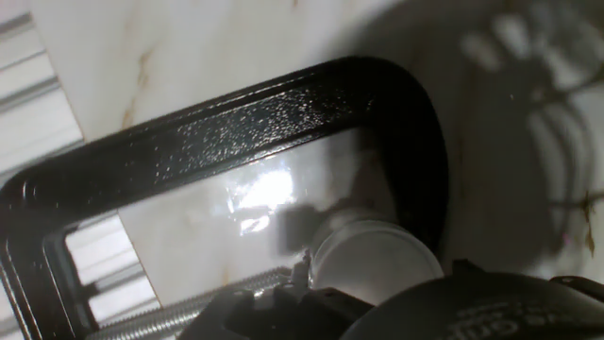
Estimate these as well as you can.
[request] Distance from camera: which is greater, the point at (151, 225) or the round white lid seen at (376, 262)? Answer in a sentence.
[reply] I think the point at (151, 225).
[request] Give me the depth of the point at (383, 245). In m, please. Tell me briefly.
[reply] Roughly 0.21 meters from the viewpoint.
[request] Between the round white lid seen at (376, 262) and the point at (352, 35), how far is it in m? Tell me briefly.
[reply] About 0.15 meters.
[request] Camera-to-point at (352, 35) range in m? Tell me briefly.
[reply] Estimated at 0.28 meters.
